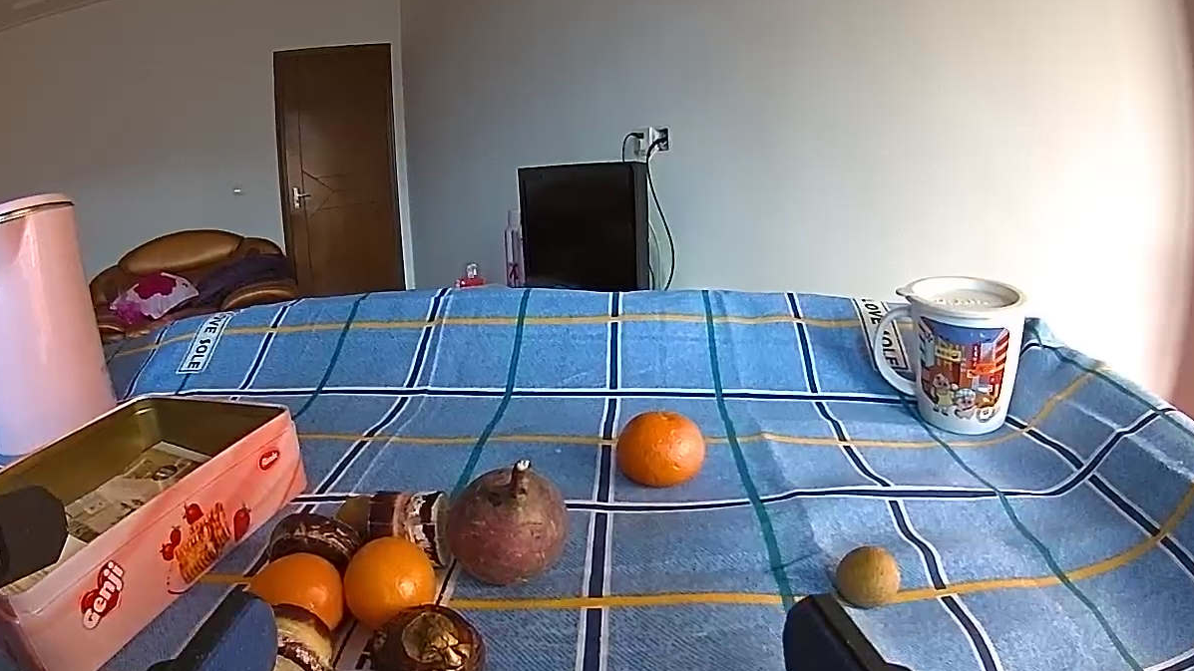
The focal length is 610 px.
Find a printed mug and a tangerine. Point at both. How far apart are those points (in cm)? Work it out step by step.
Printed mug: at (968, 321), depth ~ 32.3 cm
Tangerine: at (657, 447), depth ~ 31.2 cm
Offset across the image ~ 23.4 cm
Depth offset = 32.3 - 31.2 = 1.1 cm
Straight-line distance = sqrt(offset across the image**2 + depth offset**2) = sqrt(23.4**2 + 1.1**2) = 23.4 cm
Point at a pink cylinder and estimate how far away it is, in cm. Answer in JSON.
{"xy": [31, 316], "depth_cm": 37.9}
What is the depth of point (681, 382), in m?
0.450
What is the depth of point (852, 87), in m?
1.051
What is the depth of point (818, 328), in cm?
46.3
